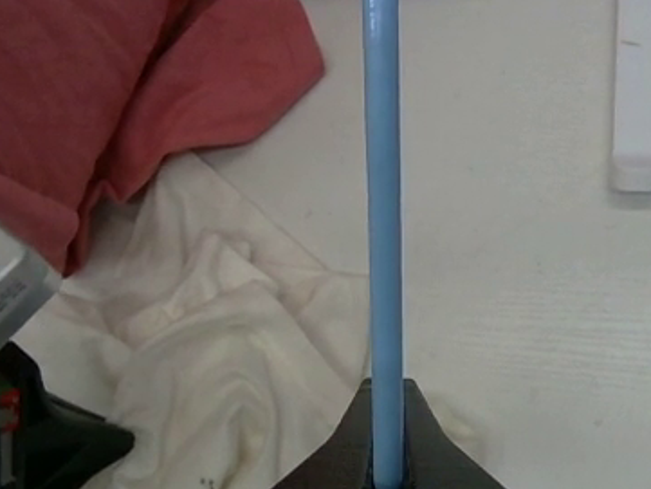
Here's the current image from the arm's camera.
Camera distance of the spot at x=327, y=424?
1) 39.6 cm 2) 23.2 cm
1) 39.6 cm
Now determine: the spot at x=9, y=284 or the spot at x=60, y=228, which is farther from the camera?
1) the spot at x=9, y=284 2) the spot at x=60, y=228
2) the spot at x=60, y=228
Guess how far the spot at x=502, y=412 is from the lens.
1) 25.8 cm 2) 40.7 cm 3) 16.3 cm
2) 40.7 cm
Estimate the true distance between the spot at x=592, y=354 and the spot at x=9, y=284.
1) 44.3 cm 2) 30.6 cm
2) 30.6 cm
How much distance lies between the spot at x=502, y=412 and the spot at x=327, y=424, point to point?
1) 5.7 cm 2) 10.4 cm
2) 10.4 cm
